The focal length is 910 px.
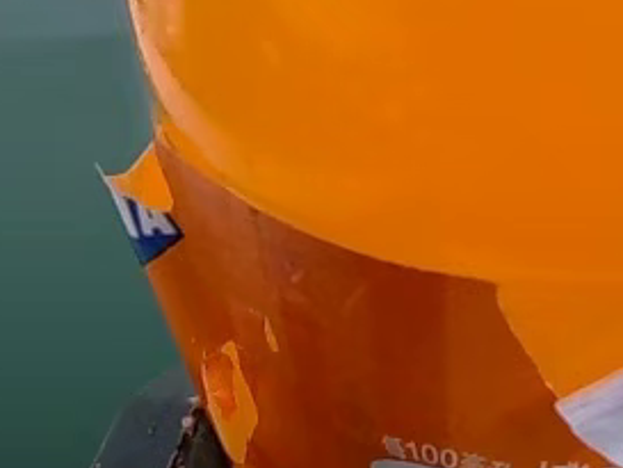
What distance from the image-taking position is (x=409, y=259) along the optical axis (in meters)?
0.054

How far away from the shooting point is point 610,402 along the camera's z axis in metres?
0.055

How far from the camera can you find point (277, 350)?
0.209 ft

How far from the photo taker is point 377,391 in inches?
2.37

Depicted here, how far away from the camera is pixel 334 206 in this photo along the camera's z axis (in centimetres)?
5.6

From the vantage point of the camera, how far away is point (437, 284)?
5.4cm

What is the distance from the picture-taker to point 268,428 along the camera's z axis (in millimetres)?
70
